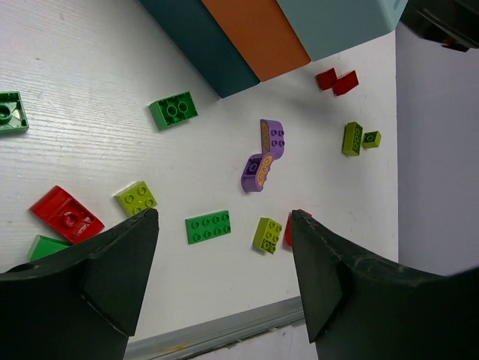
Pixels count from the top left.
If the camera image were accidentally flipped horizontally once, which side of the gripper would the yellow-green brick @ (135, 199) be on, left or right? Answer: Right.
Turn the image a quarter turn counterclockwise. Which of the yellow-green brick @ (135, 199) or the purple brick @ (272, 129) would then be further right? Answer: The yellow-green brick.
